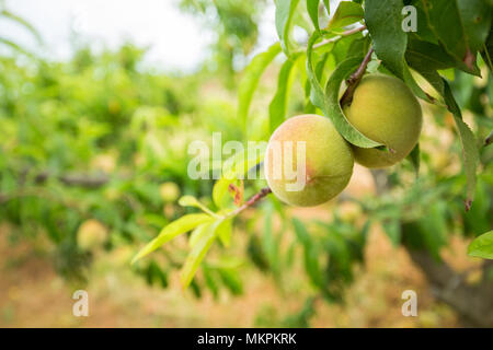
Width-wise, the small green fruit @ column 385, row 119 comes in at 2.2 inches.
